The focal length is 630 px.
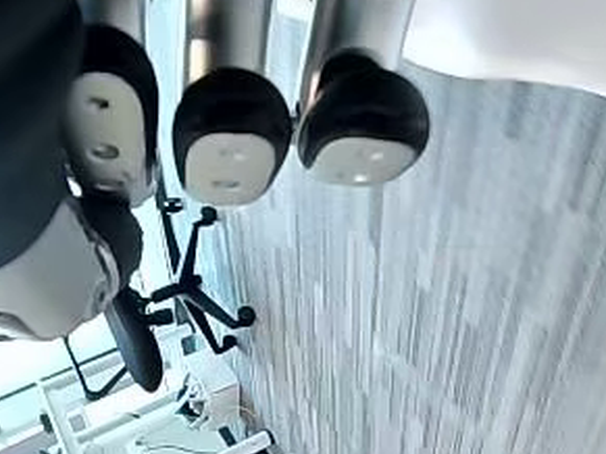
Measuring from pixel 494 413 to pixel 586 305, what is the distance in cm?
42.7

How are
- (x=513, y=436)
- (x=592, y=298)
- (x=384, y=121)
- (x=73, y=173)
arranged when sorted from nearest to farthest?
(x=384, y=121) < (x=73, y=173) < (x=592, y=298) < (x=513, y=436)

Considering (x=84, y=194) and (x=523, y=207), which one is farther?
(x=523, y=207)

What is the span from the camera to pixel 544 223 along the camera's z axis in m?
1.190

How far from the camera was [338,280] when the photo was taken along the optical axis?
74.33 inches

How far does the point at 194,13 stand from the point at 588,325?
1.192m

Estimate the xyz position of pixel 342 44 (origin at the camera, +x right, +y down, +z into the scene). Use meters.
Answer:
(0.006, -0.033, 0.122)

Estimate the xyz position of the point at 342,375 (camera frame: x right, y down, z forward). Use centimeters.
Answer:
(12.4, 48.5, 208.7)

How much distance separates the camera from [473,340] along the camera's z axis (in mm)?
1465

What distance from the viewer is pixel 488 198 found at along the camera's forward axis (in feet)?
4.196

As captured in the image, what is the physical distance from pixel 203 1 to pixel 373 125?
39 millimetres

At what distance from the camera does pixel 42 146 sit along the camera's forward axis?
0.258ft

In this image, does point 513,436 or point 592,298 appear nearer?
point 592,298

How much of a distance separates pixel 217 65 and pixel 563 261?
3.773 feet

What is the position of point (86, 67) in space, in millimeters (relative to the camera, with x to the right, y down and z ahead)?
(-37, -28, 106)

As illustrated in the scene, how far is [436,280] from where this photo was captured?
4.930ft

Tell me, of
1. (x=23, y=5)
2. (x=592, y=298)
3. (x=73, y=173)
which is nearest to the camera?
(x=23, y=5)

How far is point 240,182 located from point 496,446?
5.083 feet

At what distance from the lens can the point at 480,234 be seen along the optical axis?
1.335m

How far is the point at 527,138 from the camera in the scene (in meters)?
1.154

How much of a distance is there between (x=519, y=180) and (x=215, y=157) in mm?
1142

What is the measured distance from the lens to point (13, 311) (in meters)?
0.136

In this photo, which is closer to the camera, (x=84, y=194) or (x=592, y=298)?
(x=84, y=194)
